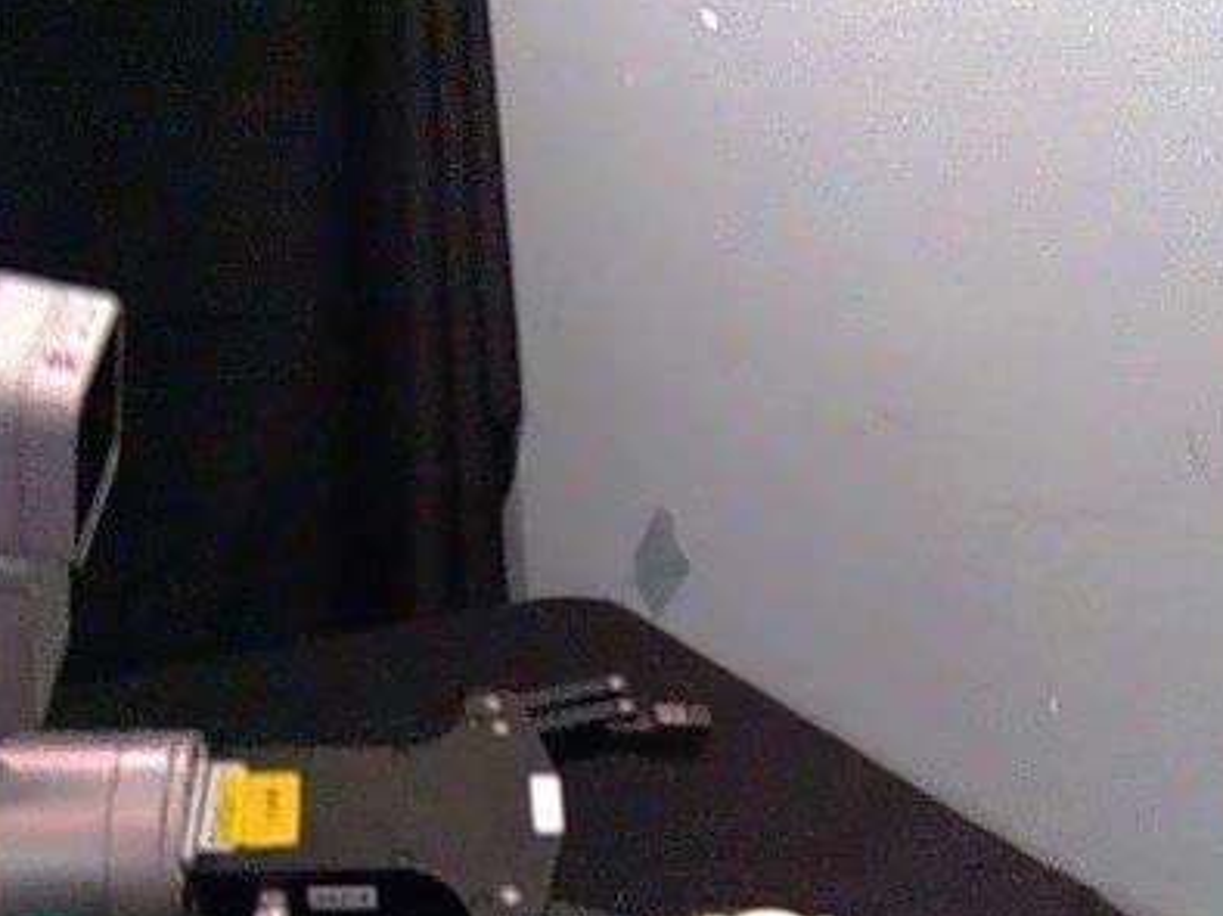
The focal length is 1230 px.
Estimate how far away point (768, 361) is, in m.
0.67
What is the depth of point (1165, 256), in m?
0.46
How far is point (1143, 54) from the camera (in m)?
0.45
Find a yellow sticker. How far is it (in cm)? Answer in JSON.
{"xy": [256, 802], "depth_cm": 32.7}
